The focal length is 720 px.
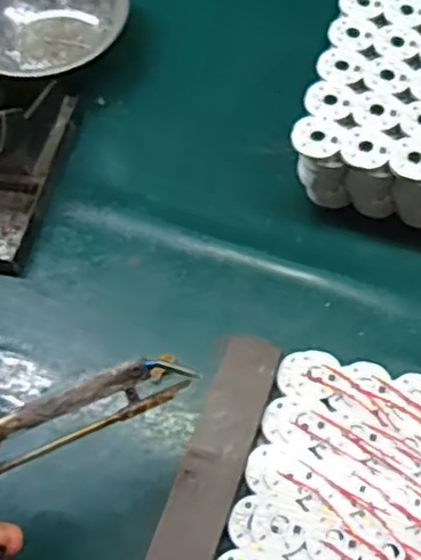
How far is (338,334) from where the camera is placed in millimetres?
457

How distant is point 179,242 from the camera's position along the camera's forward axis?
0.499m

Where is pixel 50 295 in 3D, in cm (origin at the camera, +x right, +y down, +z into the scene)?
(-10.6, 1.1, 48.8)

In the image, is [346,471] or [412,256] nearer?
[346,471]

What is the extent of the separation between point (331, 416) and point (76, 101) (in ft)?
1.004

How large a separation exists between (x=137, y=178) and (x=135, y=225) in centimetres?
4.1

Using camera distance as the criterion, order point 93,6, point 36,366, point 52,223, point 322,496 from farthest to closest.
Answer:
point 93,6, point 52,223, point 36,366, point 322,496

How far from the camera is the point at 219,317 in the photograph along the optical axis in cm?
46.7

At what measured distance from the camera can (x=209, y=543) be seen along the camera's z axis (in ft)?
1.264

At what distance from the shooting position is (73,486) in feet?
1.388

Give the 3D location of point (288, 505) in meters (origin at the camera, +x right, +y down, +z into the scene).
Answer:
(0.044, 0.126, 0.394)

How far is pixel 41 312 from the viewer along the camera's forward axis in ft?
1.577

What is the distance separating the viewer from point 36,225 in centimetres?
50.9

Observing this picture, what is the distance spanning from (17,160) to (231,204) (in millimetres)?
148

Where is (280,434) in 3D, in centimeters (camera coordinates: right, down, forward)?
(4.1, 9.1, 41.5)

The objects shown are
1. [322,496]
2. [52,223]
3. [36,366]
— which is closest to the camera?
[322,496]

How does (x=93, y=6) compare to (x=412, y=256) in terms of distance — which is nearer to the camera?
(x=412, y=256)

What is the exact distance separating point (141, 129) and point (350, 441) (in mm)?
286

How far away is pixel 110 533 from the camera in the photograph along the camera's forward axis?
0.411 meters

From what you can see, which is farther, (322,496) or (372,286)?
(372,286)

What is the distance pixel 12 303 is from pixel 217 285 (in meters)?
0.136

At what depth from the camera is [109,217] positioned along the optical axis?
51.4 cm

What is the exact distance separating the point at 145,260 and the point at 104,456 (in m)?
0.136
